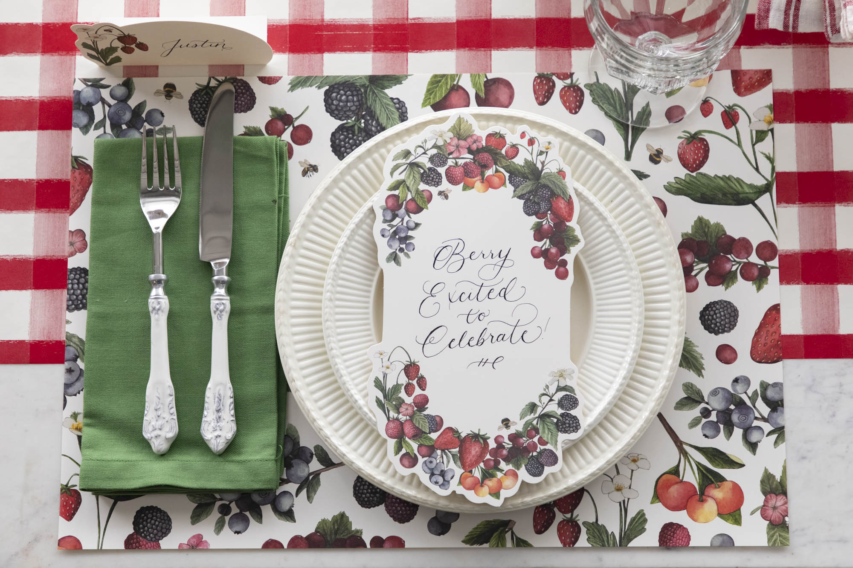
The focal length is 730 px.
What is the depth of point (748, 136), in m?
0.489
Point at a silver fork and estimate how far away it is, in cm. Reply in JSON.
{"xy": [157, 298], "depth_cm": 46.2}
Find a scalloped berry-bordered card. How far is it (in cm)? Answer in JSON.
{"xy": [476, 309], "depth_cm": 45.3}
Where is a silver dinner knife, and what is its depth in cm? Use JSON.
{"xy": [219, 259], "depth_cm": 46.5}
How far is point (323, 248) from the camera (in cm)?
46.2
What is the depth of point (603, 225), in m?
0.455
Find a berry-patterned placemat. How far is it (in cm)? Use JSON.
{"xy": [678, 449], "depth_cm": 47.9}
